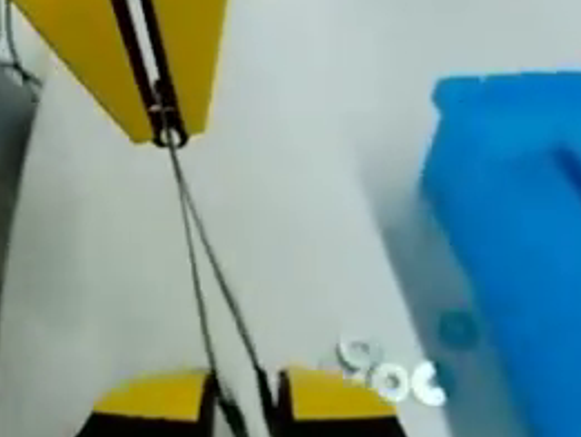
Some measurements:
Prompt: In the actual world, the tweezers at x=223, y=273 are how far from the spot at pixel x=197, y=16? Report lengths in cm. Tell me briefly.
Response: Estimated: 12.8 cm.

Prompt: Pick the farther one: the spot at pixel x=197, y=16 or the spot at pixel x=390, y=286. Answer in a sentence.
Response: That's the spot at pixel x=390, y=286.

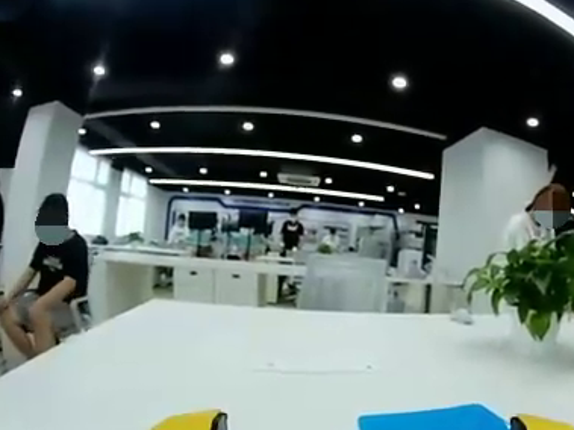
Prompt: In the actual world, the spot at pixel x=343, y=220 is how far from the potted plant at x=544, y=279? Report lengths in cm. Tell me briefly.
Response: Estimated: 458.4 cm.

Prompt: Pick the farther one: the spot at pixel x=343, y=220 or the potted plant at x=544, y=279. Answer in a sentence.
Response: That's the spot at pixel x=343, y=220.

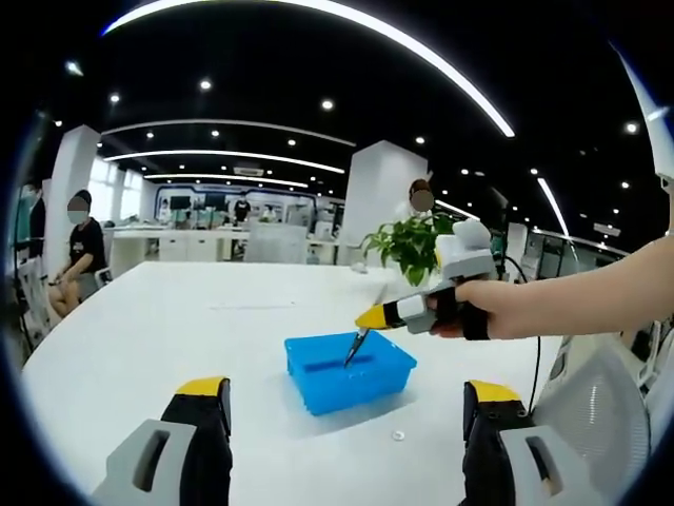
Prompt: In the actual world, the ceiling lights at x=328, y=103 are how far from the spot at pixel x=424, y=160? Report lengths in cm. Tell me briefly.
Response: Estimated: 195.3 cm.

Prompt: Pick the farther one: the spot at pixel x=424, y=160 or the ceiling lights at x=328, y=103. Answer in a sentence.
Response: That's the spot at pixel x=424, y=160.

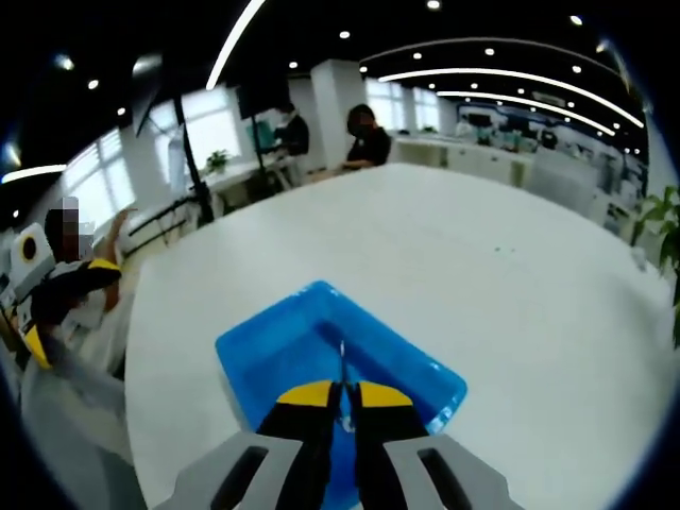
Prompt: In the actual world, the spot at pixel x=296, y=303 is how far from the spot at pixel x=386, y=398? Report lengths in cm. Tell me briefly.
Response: Estimated: 15.0 cm.

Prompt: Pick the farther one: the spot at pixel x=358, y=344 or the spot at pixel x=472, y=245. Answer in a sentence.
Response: That's the spot at pixel x=472, y=245.

